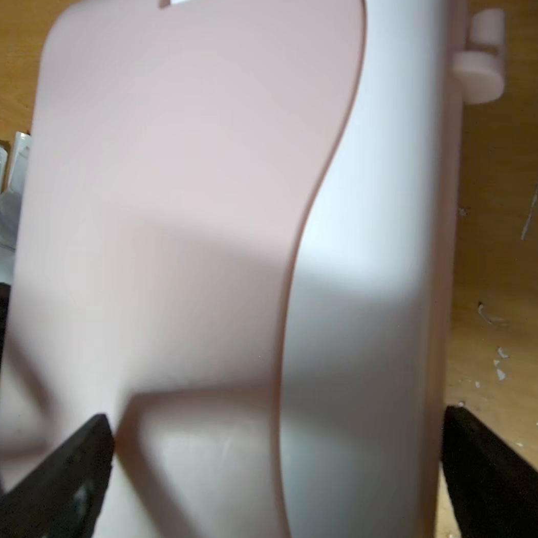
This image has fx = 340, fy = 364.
The Euclidean distance from the gripper fingertips to the pink latch is one hundred one millimetres.
